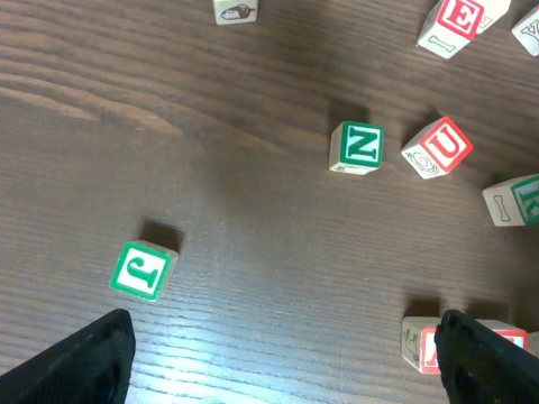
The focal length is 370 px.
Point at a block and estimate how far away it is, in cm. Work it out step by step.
Position in the image: (148, 259)
Edges: (118, 261), (169, 279)
Apparent span = sqrt((169 - 118)^2 + (279 - 261)^2) = 54 px
Physical span: about 3.2 cm
Depth = focal length * physical span / apparent span = 370 * 3.2 / 54 = 21.9 cm
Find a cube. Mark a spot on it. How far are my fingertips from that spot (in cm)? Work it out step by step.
Where the fingertips would meet: at (278, 331), depth: about 9.5 cm
Cube: at (520, 202), depth: about 25.4 cm
Ahead = object depth - fingertip depth = 25.4 - 9.5 = 15.9 cm
Right of the fingertips: about 16.8 cm
Down from the fingertips: about -3.4 cm
Total distance = sqrt(ahead^2 + right^2 + down^2) = sqrt(15.9^2 + 16.8^2 + (-3.4)^2) = 23.4 cm
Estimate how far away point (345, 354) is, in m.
0.263
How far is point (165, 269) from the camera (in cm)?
22.5
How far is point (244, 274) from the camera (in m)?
0.259
